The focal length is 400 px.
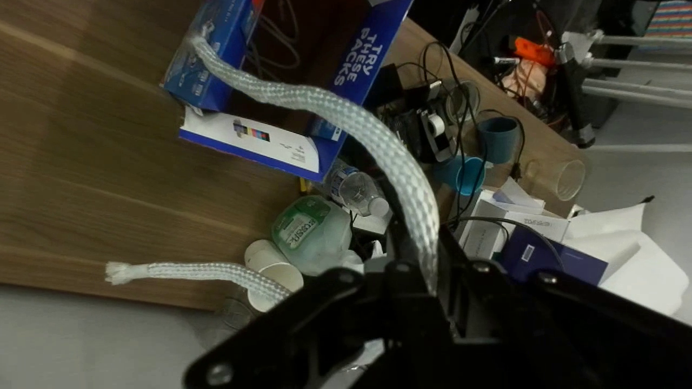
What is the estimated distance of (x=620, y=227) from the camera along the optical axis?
5.630 feet

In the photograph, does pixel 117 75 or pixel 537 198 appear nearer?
pixel 117 75

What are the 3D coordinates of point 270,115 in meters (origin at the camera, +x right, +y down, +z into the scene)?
(-0.121, -0.128, 0.622)

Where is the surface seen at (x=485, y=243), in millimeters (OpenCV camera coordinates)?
(280, 97, 808)

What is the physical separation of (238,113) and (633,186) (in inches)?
75.73

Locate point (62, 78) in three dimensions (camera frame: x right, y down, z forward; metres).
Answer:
(-0.355, -0.148, 0.494)

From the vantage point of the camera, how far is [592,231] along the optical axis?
1659 mm

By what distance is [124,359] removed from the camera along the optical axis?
0.528m

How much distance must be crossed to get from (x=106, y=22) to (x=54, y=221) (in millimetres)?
274

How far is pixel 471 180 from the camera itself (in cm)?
78.8

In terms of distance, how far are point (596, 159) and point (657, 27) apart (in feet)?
2.313

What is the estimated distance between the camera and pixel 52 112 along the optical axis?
1.641 ft

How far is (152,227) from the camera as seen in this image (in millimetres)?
602

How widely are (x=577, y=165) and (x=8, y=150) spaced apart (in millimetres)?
1049

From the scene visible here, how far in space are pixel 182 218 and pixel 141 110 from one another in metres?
0.171

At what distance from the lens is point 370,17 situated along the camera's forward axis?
486 millimetres

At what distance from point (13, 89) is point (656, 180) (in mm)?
2187

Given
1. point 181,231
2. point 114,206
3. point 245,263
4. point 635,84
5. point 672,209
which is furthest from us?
point 635,84

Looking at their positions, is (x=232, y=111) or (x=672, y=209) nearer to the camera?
(x=232, y=111)

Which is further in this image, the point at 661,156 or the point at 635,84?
the point at 635,84

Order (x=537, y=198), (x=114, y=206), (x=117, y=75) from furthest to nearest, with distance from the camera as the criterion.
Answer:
(x=537, y=198)
(x=114, y=206)
(x=117, y=75)

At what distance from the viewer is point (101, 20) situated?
1.622ft

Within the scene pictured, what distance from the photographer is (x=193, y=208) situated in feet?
2.041
